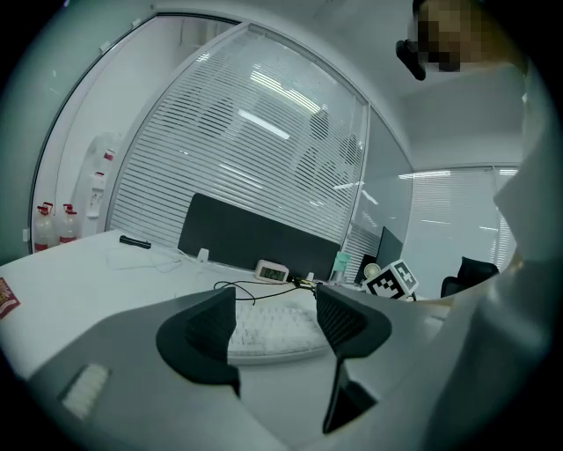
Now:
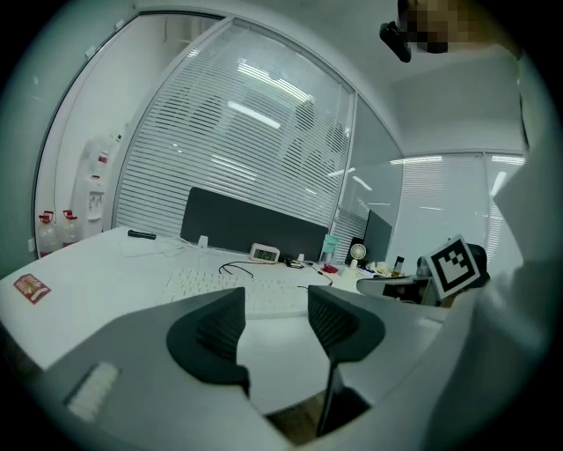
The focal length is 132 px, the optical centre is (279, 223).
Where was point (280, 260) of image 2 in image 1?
[288, 280]
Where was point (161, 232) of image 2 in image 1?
[158, 240]
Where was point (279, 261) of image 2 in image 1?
[287, 281]
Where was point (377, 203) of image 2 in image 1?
[385, 218]
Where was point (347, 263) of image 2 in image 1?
[357, 282]
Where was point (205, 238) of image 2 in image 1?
[206, 251]
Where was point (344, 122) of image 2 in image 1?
[358, 134]
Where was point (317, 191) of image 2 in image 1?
[329, 204]
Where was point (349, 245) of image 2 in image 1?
[360, 263]
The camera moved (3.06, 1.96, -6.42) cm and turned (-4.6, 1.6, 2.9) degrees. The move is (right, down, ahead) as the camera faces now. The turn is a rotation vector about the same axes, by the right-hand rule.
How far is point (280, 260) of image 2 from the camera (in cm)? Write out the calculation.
In image 1: (288, 280)
Lens distortion: small
Corrected for the turn = (288, 280) rotated by (4.6, -1.6, -2.9) degrees = (287, 267)
Parallax in x = 287 - 280 = 7 px, too small to triangulate
Depth by eye ~ 70.2 cm
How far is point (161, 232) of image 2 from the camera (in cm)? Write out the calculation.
In image 1: (158, 240)
Lens distortion: too large to triangulate
Depth by eye ~ 48.8 cm
